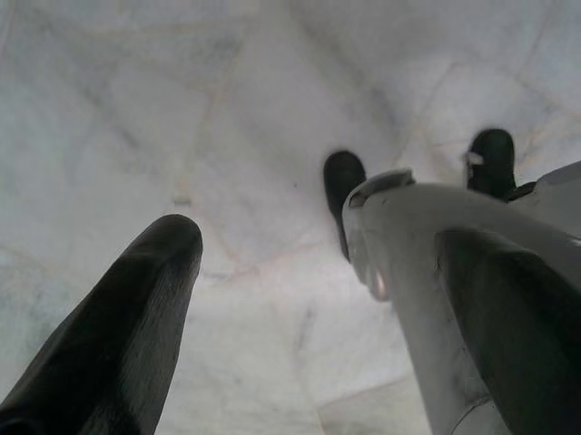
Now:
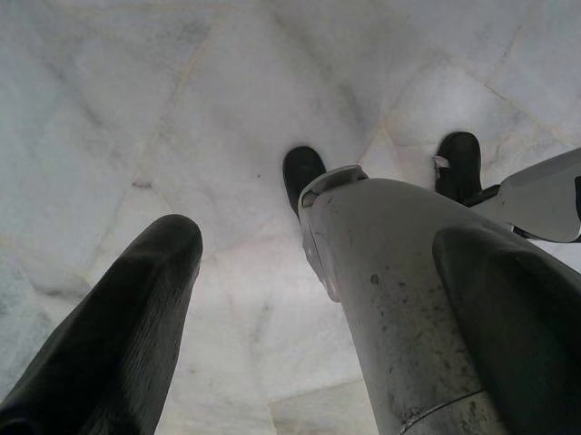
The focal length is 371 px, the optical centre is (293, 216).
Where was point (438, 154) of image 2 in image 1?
[471, 151]
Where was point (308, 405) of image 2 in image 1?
[355, 407]
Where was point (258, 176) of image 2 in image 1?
[295, 185]
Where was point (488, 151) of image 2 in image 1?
[522, 145]
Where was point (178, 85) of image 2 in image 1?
[212, 101]
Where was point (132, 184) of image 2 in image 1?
[173, 202]
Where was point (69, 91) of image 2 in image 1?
[106, 114]
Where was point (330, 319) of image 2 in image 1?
[373, 321]
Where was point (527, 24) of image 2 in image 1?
[556, 15]
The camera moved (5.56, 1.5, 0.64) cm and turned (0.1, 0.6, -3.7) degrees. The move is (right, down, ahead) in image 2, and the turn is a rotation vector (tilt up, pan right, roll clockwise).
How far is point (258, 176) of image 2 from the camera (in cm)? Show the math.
In image 1: (295, 185)
Lens distortion: small
Corrected for the turn = (295, 185) rotated by (-0.1, -0.6, 3.7) degrees = (293, 186)
Shift in x = 293 - 258 = 35 px
Pixels from centre = 293 - 293 = 0 px
Depth = (focal length * move right - pixels from centre * move ahead) / shift = (371 * 5.56 - 0 * 0.64) / 35 = (2062.76 - 0) / 35 = 2062.76 / 35 = 58.9 cm
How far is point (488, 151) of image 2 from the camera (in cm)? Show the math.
In image 1: (522, 145)
Lens distortion: small
Corrected for the turn = (522, 145) rotated by (-0.1, -0.6, 3.7) degrees = (521, 161)
Shift in x = 521 - 488 = 33 px
Pixels from centre = 521 - 293 = 228 px
Depth = (focal length * move right - pixels from centre * move ahead) / shift = (371 * 5.56 - 228 * 0.64) / 33 = (2062.76 - 145.92) / 33 = 1916.84 / 33 = 58.1 cm
